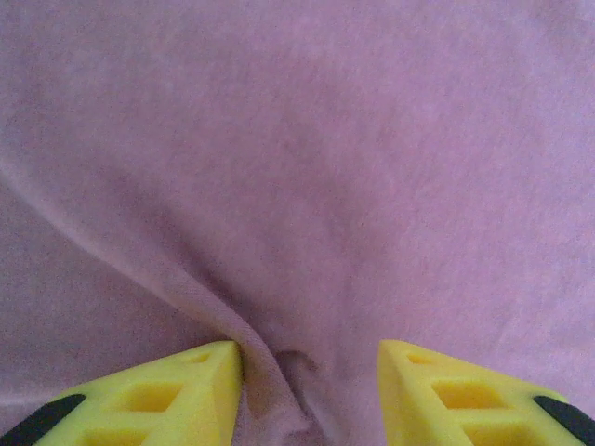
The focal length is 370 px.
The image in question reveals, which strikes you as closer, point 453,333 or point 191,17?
point 191,17

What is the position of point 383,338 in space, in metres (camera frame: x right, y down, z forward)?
(0.024, 0.034, 0.107)

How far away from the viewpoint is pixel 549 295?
5.00 inches

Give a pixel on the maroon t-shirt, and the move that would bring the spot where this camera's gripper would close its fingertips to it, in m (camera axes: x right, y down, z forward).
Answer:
[297, 166], offset (-0.002, -0.050, 0.005)

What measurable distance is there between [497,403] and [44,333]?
0.094 meters

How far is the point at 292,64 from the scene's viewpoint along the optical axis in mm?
97

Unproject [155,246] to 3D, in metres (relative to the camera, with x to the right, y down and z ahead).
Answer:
(-0.035, 0.006, 0.088)

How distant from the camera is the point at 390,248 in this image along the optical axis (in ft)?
0.352

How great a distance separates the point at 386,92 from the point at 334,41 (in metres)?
0.021

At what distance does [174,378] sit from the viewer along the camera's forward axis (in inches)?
2.77

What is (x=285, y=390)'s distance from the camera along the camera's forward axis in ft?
0.318

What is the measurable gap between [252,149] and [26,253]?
0.056 meters

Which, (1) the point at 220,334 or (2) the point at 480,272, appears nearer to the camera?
(1) the point at 220,334

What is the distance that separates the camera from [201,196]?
0.297 feet

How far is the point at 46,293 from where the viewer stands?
8.1 cm

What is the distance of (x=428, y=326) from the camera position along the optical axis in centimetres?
11.2

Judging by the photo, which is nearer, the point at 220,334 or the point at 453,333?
the point at 220,334
